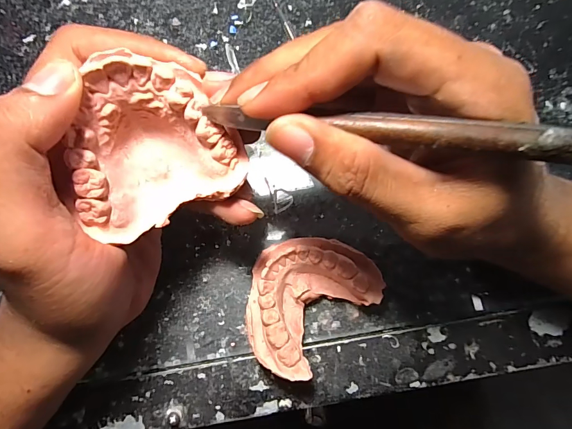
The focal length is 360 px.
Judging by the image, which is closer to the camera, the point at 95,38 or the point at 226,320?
the point at 95,38

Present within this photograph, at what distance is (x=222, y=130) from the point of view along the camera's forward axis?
14.8 centimetres

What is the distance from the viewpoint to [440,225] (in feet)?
0.410

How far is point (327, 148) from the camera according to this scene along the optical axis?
0.117 metres

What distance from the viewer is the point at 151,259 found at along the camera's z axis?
0.187 meters

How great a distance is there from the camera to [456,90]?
10.8cm

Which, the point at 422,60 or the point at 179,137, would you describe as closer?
the point at 422,60

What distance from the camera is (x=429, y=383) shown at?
204mm

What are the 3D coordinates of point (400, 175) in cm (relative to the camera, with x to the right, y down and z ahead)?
(3.8, -1.3, 12.1)

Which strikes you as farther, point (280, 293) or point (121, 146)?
point (280, 293)

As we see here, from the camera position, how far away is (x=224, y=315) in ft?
0.703

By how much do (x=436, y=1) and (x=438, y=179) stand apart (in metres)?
0.203

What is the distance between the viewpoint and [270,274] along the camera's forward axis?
0.632 feet

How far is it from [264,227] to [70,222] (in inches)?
4.66

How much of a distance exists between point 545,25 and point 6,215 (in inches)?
13.00

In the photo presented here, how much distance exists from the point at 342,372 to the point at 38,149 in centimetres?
18.2

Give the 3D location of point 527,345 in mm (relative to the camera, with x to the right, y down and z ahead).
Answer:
(139, 76, 209)

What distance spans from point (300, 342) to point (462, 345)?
3.74 inches

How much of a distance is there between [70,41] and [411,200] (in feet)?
0.449

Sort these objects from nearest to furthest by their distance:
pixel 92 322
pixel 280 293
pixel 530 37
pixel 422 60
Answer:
pixel 422 60
pixel 92 322
pixel 280 293
pixel 530 37

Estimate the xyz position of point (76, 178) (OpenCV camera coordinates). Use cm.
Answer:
(-7.4, -1.3, 12.8)

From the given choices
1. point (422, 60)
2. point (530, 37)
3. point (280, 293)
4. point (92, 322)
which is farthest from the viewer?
point (530, 37)

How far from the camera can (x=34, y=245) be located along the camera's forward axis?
109mm
